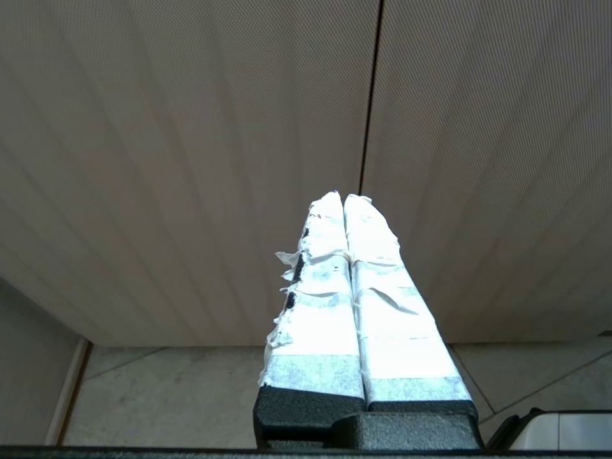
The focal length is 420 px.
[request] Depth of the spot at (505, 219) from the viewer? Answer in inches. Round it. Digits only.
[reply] 16
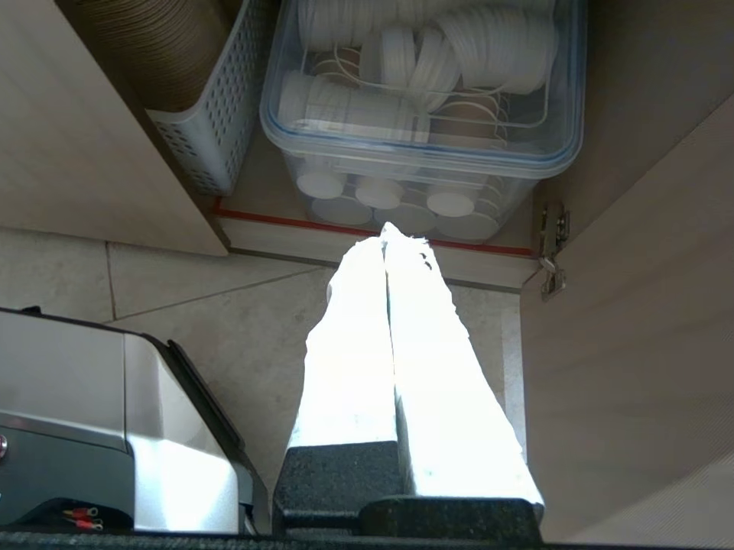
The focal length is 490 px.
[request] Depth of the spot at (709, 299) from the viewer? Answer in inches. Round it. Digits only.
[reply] 12
